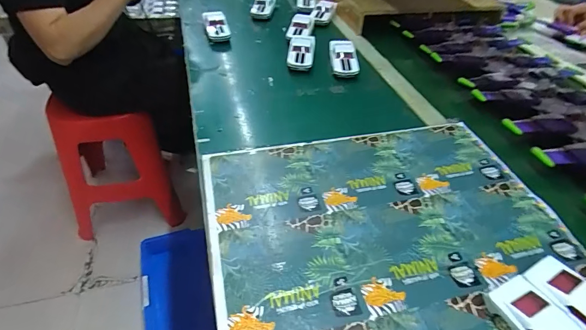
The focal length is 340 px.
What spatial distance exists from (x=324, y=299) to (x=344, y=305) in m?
0.02

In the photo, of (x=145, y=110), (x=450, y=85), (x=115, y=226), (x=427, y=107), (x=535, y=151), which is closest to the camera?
(x=535, y=151)

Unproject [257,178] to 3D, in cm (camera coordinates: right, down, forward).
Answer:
(-5.1, 1.9, 49.9)

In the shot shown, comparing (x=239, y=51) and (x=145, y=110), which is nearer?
(x=239, y=51)

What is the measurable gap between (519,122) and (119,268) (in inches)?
54.00

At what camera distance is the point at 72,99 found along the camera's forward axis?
992 millimetres

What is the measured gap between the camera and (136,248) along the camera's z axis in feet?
4.41

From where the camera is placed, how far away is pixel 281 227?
17.18 inches

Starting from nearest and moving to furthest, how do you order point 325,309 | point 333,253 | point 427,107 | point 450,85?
point 325,309 < point 333,253 < point 427,107 < point 450,85

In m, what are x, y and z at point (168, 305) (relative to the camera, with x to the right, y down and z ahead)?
(-0.396, 0.446, 1.089)

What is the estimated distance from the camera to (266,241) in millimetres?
421

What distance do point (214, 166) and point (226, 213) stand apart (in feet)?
0.32

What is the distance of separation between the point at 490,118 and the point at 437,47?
0.26 meters

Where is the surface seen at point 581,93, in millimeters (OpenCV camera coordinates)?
(549, -135, 653)

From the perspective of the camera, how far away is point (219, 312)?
0.35m

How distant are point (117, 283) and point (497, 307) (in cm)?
118.4

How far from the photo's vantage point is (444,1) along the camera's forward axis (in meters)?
1.08

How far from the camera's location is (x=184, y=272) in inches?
45.53

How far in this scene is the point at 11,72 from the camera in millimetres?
2061

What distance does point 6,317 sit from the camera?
1092 mm

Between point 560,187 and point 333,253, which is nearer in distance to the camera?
point 333,253

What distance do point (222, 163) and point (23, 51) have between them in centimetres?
81.0

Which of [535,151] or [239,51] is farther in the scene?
[239,51]
